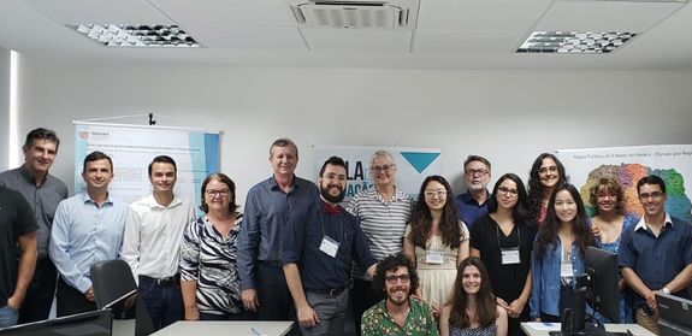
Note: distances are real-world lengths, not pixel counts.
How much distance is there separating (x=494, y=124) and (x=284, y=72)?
1.97 m

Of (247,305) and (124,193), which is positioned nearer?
(247,305)

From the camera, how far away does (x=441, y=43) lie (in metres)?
3.91

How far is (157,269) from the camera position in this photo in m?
3.82

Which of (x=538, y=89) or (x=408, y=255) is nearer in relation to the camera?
(x=408, y=255)

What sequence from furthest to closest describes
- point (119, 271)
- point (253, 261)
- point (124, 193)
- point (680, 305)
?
point (124, 193), point (253, 261), point (119, 271), point (680, 305)

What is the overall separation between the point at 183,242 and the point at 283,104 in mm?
1654

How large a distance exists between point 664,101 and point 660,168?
0.82 metres

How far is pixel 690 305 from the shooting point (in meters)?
1.64

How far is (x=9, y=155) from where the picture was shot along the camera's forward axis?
4767mm

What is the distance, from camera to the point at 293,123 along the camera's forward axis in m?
4.84

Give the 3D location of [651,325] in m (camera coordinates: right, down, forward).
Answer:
(2.11, 1.09, 3.37)

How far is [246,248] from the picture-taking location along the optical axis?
361 centimetres

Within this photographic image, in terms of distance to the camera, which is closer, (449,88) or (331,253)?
(331,253)

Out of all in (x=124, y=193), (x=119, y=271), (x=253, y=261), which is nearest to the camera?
(x=119, y=271)

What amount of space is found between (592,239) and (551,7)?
151cm

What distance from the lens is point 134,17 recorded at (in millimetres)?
3555

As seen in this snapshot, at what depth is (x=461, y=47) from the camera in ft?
13.1

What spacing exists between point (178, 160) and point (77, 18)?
4.50 feet

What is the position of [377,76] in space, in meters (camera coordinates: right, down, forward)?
(0.30, -0.83, 4.80)

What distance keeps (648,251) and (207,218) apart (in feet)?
10.2

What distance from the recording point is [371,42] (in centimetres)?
395

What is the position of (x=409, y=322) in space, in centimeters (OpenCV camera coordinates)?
(36, 86, 286)
